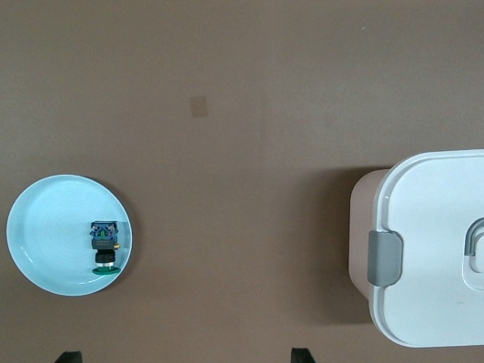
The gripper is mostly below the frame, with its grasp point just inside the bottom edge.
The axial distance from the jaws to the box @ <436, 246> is 0.238 meters.
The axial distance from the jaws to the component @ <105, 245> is 0.350 meters.
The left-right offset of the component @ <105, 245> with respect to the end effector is 0.145 meters left.
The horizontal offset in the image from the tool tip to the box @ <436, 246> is 0.267 meters right.
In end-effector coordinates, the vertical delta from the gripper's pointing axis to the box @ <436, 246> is 0.014 meters up.
